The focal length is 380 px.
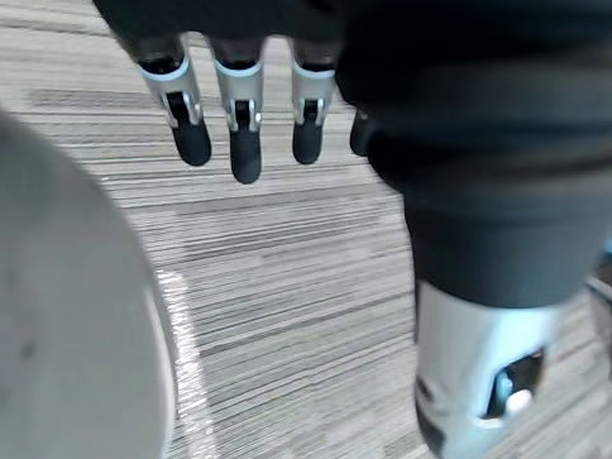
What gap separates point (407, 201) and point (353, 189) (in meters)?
0.75

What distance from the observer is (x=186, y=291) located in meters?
0.58

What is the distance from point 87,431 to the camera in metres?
0.16

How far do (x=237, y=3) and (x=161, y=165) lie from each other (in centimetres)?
58.6

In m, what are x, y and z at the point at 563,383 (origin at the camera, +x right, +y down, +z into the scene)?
(0.662, 0.398, 1.012)

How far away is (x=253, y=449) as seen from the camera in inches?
22.52

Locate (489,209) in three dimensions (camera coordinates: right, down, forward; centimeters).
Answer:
(2.4, -0.3, 5.3)

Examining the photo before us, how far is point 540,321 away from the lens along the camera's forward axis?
0.07m

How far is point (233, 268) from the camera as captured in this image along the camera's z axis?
24.69 inches

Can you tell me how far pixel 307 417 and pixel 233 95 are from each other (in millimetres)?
611

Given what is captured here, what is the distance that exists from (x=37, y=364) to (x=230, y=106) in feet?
0.43

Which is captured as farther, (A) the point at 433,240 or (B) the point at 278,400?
(B) the point at 278,400

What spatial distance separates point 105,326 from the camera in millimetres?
198

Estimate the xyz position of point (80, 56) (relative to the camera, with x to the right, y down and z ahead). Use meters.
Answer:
(-0.347, -0.266, 0.580)

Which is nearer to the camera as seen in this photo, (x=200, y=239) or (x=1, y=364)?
(x=1, y=364)

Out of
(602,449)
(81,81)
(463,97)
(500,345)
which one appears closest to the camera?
(463,97)

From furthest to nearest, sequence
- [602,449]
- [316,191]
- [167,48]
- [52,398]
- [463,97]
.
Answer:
[602,449], [316,191], [52,398], [167,48], [463,97]

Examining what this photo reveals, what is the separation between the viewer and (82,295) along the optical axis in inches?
7.56

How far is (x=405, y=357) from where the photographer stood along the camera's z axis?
768mm

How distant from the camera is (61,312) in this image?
0.17 meters

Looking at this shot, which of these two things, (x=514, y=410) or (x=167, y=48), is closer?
(x=514, y=410)

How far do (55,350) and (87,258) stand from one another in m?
0.07

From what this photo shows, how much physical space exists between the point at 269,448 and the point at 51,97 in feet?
2.03
